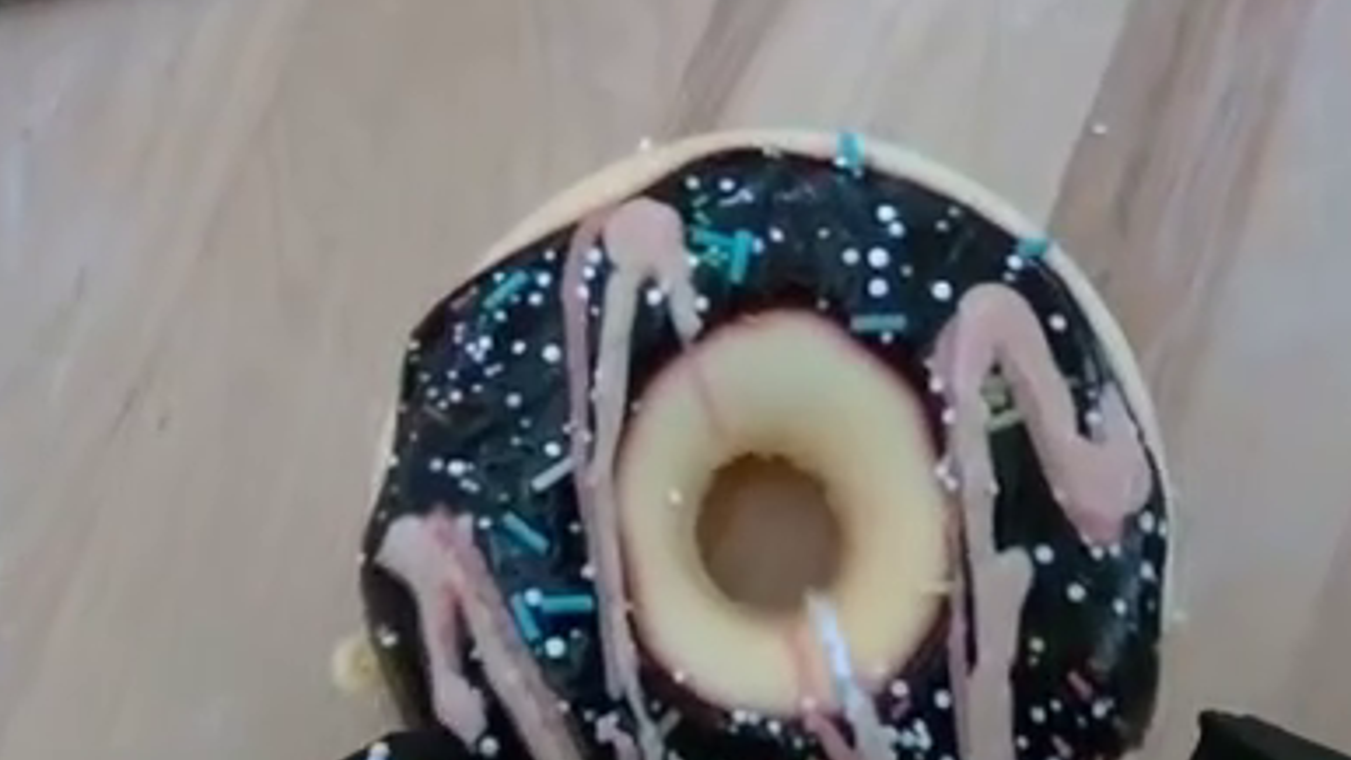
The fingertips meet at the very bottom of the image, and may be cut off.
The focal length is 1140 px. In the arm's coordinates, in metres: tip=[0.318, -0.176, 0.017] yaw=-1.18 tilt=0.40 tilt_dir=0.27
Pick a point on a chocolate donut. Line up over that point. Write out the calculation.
Chocolate donut: pixel (768, 541)
Spot straight below the gripper: (811, 750)
Offset right in the picture ≈ -0.005 m
Offset up in the picture ≈ 0.020 m
Picture right, in the arm's axes = (cos(yaw), sin(yaw)) = (cos(-1.18), sin(-1.18)) = (0.381, -0.925)
Picture up, in the arm's axes = (-sin(yaw), cos(yaw)) = (0.925, 0.381)
Move = offset right × picture right + offset up × picture up = -0.005 × (0.381, -0.925) + 0.020 × (0.925, 0.381) = (0.017, 0.012) m
Goal = tip + move = (0.318, -0.176) + (0.017, 0.012) = (0.335, -0.164) m
Distance to move = √(0.017² + 0.012²) = 0.021 m
Lined up before the move (within 0.02 m)? 0.021 ≥ 0.02, so no
